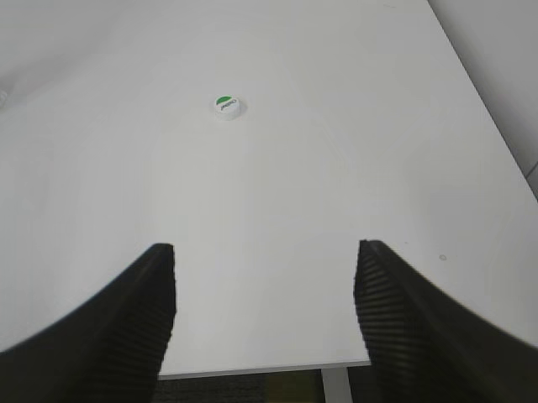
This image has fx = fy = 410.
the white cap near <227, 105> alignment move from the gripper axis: 4.4cm left and 5.3cm down
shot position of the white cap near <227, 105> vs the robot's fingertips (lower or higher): higher
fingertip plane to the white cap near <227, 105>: 43.8cm
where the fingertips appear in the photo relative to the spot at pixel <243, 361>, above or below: above
